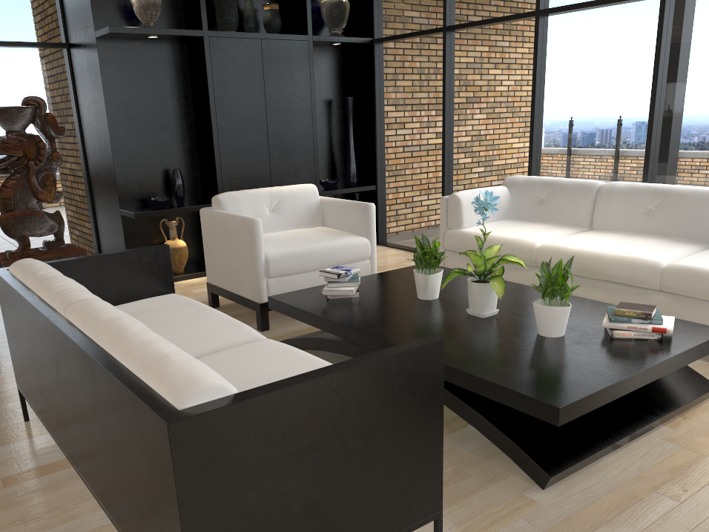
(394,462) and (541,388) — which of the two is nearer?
(394,462)

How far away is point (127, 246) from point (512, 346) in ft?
13.3

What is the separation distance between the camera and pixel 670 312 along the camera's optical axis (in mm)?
3645

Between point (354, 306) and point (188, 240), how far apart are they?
3.05 m

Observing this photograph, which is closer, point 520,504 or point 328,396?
point 328,396

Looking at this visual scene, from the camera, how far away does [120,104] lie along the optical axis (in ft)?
18.5

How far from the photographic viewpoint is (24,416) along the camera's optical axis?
3.08 meters

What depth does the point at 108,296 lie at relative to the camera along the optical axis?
10.5 ft

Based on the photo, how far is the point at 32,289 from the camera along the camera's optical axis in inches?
99.5

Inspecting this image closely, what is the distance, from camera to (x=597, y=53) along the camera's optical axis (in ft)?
15.9

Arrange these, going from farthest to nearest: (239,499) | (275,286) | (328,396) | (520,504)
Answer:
(275,286), (520,504), (328,396), (239,499)

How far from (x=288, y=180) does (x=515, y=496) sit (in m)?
4.48

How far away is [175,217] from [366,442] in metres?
4.75

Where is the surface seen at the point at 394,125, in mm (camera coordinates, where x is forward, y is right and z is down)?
(6684, 403, -1396)

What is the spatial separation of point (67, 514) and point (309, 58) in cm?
489

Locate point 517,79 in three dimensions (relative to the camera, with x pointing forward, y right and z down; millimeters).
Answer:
(5422, 1307, -1492)

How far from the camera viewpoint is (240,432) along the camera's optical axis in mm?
1457

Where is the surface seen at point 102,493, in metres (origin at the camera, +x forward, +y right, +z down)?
(1.98, -0.79, 0.71)

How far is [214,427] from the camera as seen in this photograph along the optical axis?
1413 mm

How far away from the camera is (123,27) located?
5222mm

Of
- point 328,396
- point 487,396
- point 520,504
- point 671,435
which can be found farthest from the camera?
point 671,435

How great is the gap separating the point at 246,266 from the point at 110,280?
1.21m

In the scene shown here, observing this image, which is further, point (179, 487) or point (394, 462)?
point (394, 462)
